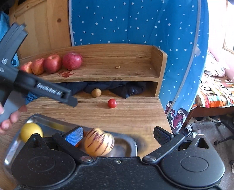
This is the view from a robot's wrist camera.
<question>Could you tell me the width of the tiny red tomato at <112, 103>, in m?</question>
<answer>approximately 0.025 meters</answer>
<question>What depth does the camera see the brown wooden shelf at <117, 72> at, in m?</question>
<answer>approximately 0.305 meters</answer>
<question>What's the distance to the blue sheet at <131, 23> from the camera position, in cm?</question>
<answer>approximately 28.5 centimeters</answer>
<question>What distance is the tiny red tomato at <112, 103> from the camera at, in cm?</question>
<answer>approximately 28.9 centimeters</answer>
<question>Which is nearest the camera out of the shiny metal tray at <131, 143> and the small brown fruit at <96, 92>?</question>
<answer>the shiny metal tray</answer>
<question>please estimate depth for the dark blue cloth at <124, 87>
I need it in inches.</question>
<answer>approximately 12.7 inches</answer>
